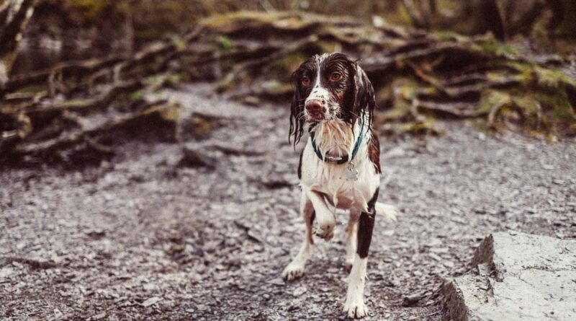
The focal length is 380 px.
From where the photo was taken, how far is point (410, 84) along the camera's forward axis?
25.2ft

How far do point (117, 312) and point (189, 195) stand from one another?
2.35 meters

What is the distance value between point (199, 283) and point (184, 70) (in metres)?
6.45

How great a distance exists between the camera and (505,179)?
507 centimetres

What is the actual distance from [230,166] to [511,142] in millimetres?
4519

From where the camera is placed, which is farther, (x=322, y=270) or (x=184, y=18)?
(x=184, y=18)

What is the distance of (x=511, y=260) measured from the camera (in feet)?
9.03

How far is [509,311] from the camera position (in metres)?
2.26

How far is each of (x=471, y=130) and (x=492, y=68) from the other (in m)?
1.90

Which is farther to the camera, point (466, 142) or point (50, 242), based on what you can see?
point (466, 142)

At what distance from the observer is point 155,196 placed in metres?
5.55

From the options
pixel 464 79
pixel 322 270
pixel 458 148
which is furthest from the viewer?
pixel 464 79

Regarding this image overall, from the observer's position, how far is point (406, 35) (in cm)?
901

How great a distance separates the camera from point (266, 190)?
18.4 ft

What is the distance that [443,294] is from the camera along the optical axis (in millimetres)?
3002

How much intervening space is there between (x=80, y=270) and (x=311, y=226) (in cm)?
241

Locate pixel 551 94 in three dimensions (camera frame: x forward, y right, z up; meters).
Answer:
(6.56, 4.52, 1.12)

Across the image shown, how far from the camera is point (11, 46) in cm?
596

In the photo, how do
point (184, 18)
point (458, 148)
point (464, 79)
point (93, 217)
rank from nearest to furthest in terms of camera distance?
point (93, 217)
point (458, 148)
point (464, 79)
point (184, 18)

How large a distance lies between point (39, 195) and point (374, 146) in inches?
192

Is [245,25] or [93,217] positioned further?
[245,25]

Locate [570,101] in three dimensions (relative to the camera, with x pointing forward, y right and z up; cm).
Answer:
(637, 471, 98)

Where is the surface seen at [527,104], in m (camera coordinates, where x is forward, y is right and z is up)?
(6.54, 4.09, 0.95)
